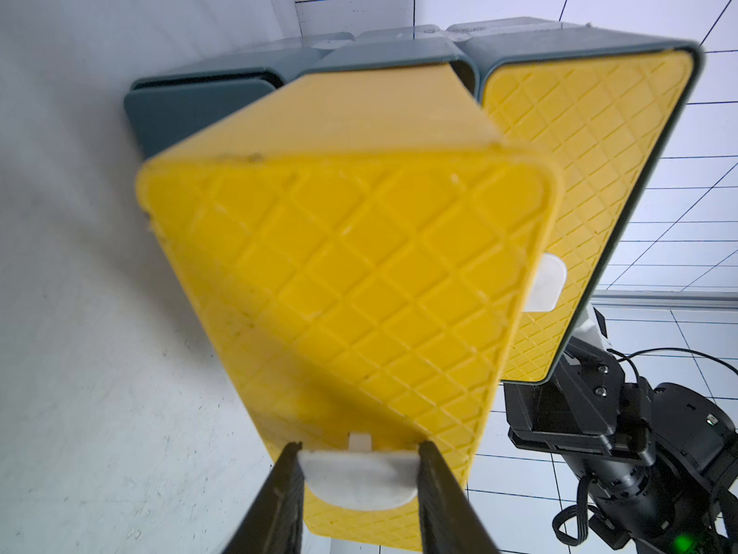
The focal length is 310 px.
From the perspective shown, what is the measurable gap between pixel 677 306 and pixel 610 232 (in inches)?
33.37

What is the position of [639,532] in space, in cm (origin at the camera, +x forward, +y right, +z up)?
(27.0, 22.5, -20.1)

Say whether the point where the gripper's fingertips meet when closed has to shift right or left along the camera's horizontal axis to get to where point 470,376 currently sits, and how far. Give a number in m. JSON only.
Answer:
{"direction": "right", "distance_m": 0.028}

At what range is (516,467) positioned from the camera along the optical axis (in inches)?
24.78

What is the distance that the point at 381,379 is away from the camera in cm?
7.7

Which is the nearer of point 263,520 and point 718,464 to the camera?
point 263,520

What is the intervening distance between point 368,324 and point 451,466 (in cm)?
5.8

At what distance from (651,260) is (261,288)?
0.838 m

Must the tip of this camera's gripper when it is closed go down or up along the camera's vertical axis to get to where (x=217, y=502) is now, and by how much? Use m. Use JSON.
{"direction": "down", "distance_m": 0.094}

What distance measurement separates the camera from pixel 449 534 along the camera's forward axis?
2.47 inches

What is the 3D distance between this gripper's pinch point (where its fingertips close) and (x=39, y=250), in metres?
0.122

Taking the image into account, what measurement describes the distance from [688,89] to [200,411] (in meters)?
0.268

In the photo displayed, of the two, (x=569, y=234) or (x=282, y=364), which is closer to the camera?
(x=282, y=364)

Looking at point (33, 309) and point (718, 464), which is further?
point (718, 464)

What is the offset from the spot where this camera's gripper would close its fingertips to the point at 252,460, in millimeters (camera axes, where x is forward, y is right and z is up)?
(163, -94, -95)

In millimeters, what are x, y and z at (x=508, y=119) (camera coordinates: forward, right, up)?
(128, 55, 59)

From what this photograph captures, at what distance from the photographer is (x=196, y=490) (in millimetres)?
184

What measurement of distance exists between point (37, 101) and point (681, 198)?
2.473 ft

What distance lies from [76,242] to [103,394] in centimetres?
5.9

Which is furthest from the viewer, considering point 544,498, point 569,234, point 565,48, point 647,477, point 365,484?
point 544,498

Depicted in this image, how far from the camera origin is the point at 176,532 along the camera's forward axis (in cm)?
16.7

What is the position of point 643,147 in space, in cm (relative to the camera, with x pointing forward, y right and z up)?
(12.9, 10.9, 4.9)

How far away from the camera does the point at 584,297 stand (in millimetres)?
180

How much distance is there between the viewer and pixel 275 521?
0.063 meters

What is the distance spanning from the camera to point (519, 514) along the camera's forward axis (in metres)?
0.593

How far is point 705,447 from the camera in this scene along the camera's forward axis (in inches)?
10.64

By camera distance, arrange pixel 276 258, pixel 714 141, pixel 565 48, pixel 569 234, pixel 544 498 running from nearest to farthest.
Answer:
1. pixel 276 258
2. pixel 565 48
3. pixel 569 234
4. pixel 714 141
5. pixel 544 498
